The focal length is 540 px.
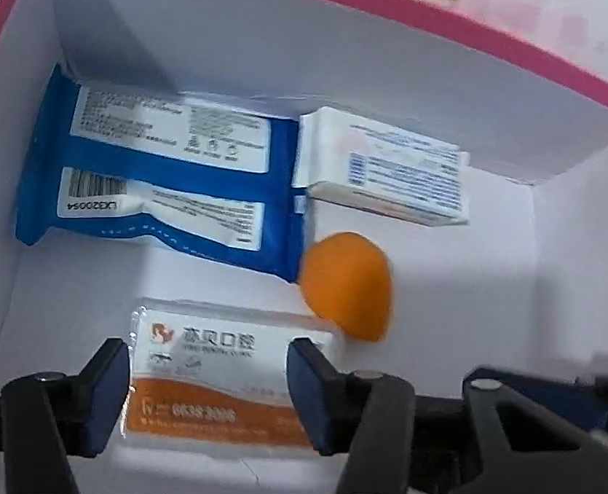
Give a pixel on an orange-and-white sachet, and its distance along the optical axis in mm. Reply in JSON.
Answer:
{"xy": [222, 379], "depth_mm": 204}

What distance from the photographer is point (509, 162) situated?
0.29 m

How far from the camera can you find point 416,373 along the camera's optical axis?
267 mm

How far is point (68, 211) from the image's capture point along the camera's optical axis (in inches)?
7.98

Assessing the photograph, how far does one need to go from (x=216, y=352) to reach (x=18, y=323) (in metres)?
0.09

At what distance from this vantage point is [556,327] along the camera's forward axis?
0.28m

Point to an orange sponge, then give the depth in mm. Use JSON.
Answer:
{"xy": [346, 296], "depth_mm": 231}

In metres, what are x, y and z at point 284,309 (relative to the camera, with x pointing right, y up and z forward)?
(-0.009, -0.029, 0.252)

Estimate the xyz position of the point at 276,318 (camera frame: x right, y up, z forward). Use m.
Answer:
(-0.011, -0.029, 0.223)

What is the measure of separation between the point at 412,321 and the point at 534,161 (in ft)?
0.38

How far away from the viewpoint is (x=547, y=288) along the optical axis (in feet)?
0.96

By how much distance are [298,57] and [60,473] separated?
196 millimetres

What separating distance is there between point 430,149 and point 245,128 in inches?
3.79

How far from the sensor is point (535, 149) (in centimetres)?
27.4

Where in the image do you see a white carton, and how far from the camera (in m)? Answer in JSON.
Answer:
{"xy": [385, 172], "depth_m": 0.260}

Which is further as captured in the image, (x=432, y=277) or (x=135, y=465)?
(x=432, y=277)

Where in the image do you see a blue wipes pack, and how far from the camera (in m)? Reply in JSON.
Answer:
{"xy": [161, 182], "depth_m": 0.226}

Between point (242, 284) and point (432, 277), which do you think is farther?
point (432, 277)

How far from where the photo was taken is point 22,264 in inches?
8.37

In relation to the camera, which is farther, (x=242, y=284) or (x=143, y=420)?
(x=242, y=284)

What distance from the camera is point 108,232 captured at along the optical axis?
0.715 ft
